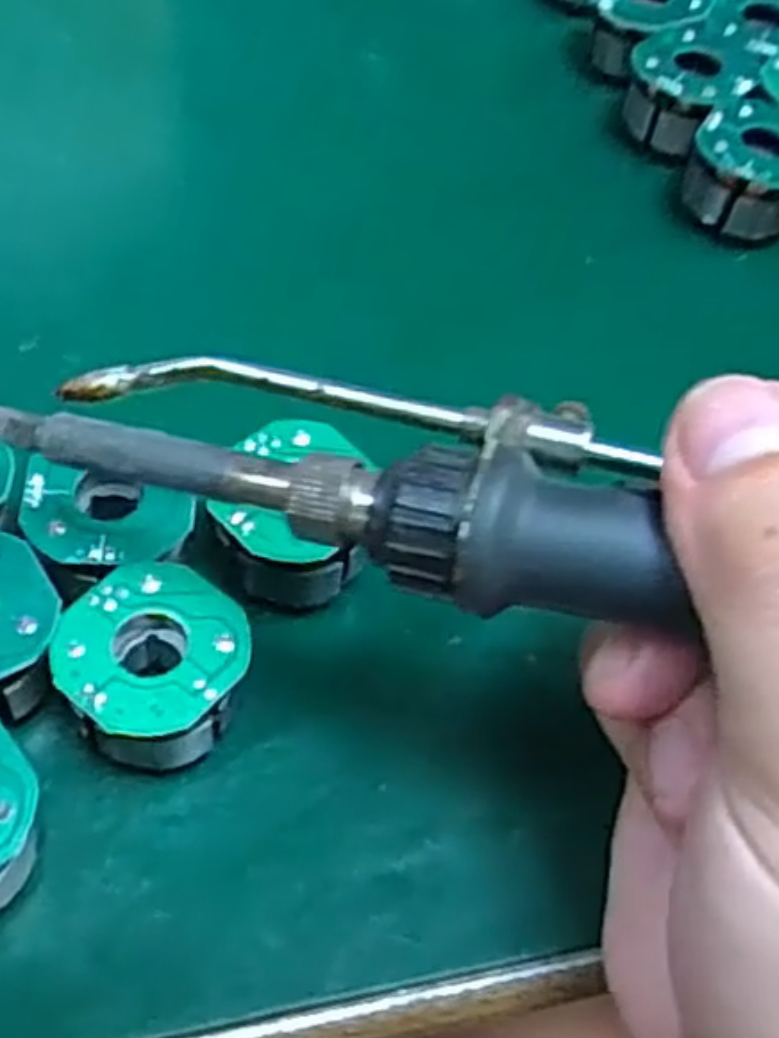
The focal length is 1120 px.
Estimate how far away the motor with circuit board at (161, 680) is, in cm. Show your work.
Edge pixels: (151, 562), (151, 772)
Real size ~ 3.6 cm
Apparent size = 772 - 562 = 210 px
Distance = focal length * real size / apparent size = 1120 * 3.6 / 210 = 19.2 cm
